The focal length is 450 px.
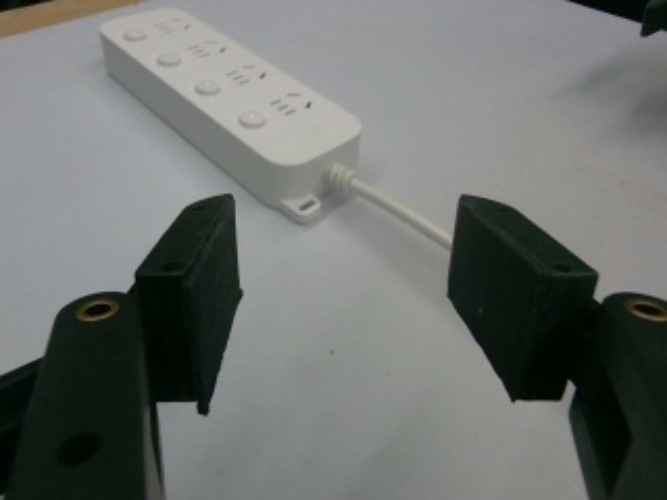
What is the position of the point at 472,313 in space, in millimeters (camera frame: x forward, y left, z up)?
(103, -31, -14)

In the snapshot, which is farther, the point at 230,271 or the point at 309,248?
the point at 309,248

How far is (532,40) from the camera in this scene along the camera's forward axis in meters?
0.45

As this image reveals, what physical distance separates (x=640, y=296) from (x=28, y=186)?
0.902ft

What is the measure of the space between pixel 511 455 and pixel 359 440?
2.26 inches

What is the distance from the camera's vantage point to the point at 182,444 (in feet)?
0.52

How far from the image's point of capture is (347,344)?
0.20 meters

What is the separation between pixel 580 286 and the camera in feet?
0.26

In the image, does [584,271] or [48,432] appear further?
[584,271]

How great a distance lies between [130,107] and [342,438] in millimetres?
254

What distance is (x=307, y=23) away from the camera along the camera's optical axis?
0.42 m

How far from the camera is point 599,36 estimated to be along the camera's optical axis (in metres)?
0.47

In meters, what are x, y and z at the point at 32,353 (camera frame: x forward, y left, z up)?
(0.176, 0.122, -0.042)

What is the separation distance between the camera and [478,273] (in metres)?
0.10

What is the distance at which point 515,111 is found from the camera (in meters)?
0.35

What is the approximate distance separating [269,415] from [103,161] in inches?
7.21

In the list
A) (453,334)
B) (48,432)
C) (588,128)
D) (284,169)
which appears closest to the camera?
(48,432)

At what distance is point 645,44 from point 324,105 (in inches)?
15.44

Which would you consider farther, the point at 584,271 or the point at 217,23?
the point at 217,23

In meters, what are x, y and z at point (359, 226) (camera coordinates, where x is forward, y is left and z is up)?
(0.247, -0.014, 0.013)

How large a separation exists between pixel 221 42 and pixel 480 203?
264mm

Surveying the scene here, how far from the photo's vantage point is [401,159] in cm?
29.3

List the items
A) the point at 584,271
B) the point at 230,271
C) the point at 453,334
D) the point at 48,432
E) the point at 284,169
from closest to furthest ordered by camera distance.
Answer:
the point at 48,432 → the point at 584,271 → the point at 230,271 → the point at 453,334 → the point at 284,169
